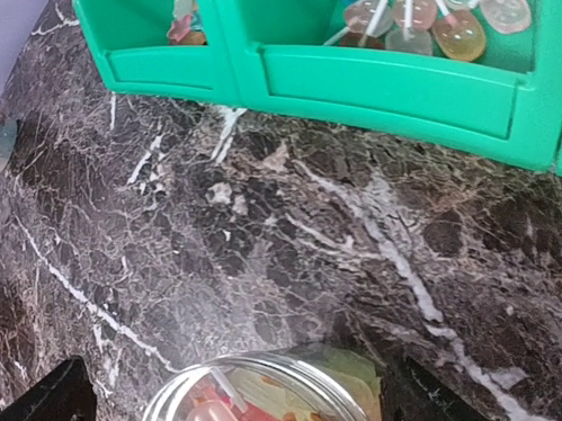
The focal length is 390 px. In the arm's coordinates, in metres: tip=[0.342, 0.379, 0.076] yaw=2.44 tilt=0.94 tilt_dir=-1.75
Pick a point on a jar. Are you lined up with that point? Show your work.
Jar: at (320, 386)
Going straight down, the gripper lands at: (264, 374)
Gap right in the picture ≈ 0.017 m
Gap up in the picture ≈ -0.003 m
Picture right, in the arm's axes = (cos(yaw), sin(yaw)) = (cos(2.44), sin(2.44)) = (-0.764, 0.645)
Picture up, in the arm's axes = (-sin(yaw), cos(yaw)) = (-0.645, -0.764)
Move = gap right × picture right + gap up × picture up = 0.017 × (-0.764, 0.645) + (-0.003) × (-0.645, -0.764) = (-0.011, 0.013) m
Target = tip + move = (0.342, 0.379) + (-0.011, 0.013) = (0.331, 0.392) m
Length of the move = √((-0.011)² + 0.013²) = 0.017 m
Lined up (within 0.02 m)? 0.017 < 0.02, so yes
